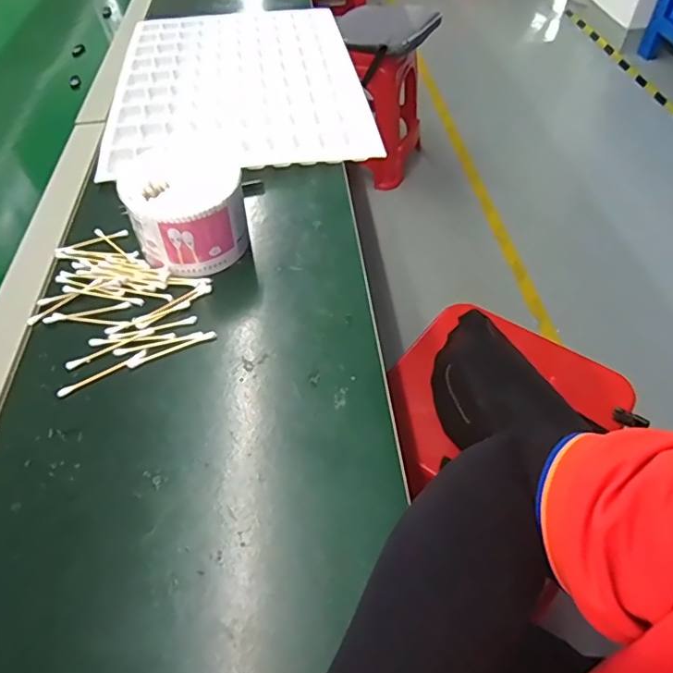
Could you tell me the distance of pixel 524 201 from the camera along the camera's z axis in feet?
5.77

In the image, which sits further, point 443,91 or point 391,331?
point 443,91

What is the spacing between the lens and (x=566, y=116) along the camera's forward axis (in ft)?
6.97

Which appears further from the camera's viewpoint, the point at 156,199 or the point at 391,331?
the point at 391,331

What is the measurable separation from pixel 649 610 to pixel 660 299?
1.54m

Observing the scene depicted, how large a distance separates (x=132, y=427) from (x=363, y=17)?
1.56 m

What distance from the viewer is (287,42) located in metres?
0.81

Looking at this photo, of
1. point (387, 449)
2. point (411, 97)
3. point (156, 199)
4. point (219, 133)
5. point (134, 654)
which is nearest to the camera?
point (134, 654)

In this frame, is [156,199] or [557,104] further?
[557,104]

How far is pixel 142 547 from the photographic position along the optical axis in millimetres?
335

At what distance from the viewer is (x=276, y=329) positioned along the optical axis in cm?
45.3

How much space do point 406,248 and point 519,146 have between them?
2.261ft

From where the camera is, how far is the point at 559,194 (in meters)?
1.89

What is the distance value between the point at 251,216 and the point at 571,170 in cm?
174.0

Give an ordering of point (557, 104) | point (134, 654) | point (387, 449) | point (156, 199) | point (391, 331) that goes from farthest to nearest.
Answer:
point (557, 104)
point (391, 331)
point (156, 199)
point (387, 449)
point (134, 654)

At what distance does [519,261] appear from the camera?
5.263 ft

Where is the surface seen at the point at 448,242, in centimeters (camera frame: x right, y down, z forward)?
(38.4, -32.4, 182.2)

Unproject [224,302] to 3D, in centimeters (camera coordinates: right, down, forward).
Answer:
(-10.2, -3.1, 47.3)

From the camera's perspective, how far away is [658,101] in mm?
2309

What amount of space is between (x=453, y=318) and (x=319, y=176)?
33.2 centimetres

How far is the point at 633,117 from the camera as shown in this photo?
2191 millimetres

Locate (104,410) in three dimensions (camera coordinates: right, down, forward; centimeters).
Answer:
(-17.7, 5.7, 40.0)

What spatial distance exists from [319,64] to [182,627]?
0.72 m
